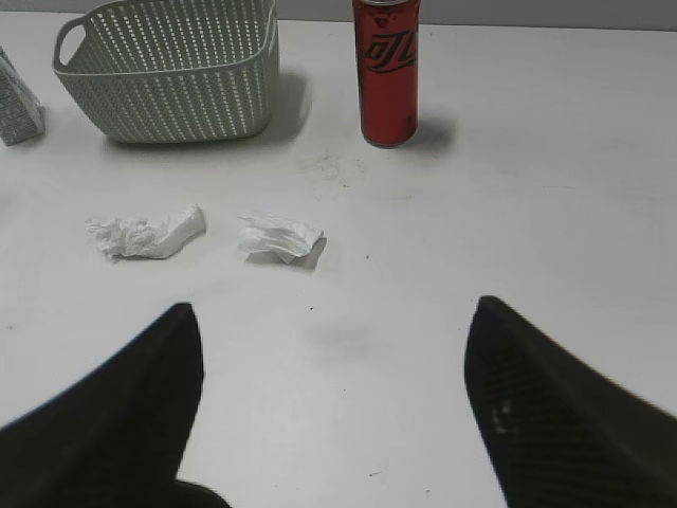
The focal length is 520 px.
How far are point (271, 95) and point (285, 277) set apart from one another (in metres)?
0.20

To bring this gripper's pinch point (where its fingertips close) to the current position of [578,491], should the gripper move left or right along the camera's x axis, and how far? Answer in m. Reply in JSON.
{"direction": "right", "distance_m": 0.034}

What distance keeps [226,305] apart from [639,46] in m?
0.53

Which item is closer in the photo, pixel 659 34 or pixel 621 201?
pixel 621 201

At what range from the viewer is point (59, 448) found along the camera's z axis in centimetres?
6.7

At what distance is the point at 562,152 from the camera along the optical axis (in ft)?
1.59

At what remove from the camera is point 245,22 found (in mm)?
572

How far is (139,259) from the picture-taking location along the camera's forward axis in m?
0.44

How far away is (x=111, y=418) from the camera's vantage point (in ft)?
0.25

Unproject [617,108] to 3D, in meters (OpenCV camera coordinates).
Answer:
(0.274, -0.125, 0.519)

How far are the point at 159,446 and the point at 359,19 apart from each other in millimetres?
401

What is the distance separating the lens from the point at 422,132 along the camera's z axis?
52.2cm

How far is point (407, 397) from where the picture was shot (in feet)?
1.12

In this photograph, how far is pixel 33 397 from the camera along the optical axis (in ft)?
1.20

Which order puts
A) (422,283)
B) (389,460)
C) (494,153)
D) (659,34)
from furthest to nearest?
(659,34), (494,153), (422,283), (389,460)

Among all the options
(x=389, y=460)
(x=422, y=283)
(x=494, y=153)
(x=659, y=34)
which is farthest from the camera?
(x=659, y=34)

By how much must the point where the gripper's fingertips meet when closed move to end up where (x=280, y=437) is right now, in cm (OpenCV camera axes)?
(-3.7, 10.4, 21.1)

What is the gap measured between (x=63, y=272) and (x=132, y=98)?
16.5cm

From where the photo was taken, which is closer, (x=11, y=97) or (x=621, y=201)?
(x=621, y=201)

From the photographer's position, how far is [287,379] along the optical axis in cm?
35.8

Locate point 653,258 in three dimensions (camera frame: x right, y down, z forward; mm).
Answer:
(238, 18, 398)

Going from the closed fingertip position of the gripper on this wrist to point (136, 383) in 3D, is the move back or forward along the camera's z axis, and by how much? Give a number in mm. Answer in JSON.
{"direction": "back", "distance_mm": 35}

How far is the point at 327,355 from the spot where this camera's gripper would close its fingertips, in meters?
0.25

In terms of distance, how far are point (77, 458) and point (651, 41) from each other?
69.5 cm

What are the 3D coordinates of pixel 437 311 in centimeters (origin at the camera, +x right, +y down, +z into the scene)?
(7.1, 5.7, 38.4)

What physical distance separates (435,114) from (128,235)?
1.049 feet

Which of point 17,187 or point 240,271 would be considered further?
point 17,187
